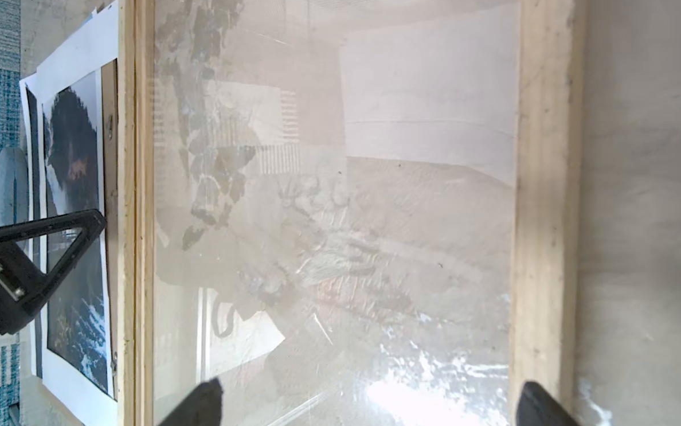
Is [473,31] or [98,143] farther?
[98,143]

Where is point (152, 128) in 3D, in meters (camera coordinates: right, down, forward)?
(-0.155, -0.067, 0.331)

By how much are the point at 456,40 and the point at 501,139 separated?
0.04m

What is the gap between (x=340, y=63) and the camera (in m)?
0.19

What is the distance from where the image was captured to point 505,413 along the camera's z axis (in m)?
0.14

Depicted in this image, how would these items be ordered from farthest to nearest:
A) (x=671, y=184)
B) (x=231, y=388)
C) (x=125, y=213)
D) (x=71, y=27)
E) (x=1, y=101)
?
1. (x=1, y=101)
2. (x=71, y=27)
3. (x=125, y=213)
4. (x=231, y=388)
5. (x=671, y=184)

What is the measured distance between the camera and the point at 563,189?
0.388 feet

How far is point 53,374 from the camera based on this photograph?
0.54 metres

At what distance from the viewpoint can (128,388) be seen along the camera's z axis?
1.131 feet

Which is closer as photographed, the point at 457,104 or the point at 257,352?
the point at 457,104

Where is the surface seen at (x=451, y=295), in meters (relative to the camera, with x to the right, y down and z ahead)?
(0.045, 0.031, 0.153)

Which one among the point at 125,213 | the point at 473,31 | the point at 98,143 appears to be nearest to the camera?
the point at 473,31

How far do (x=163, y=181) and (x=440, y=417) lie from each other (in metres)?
0.26

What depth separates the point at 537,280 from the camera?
4.98 inches

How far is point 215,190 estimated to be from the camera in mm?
267

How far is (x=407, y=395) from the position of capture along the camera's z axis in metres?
0.17

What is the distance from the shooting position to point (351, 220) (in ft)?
0.61

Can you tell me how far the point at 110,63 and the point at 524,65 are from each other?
1.307 feet

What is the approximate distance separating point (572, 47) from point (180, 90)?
268 mm

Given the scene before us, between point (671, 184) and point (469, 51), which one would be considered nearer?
point (671, 184)

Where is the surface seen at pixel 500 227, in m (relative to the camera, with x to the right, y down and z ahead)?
(0.059, 0.005, 0.138)

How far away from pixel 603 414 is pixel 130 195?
1.132 feet

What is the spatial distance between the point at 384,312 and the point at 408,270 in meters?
0.02
